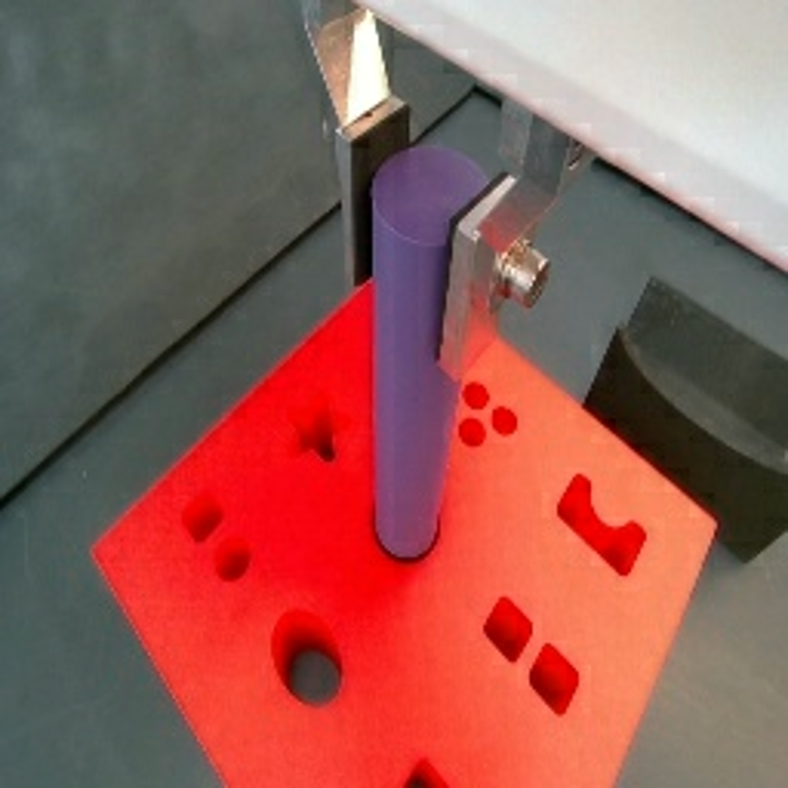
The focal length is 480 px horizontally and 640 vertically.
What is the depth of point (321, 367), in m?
0.292
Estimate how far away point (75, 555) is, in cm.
28.6
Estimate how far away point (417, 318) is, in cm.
13.7
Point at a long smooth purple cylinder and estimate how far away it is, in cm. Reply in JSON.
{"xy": [417, 195], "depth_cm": 13.0}
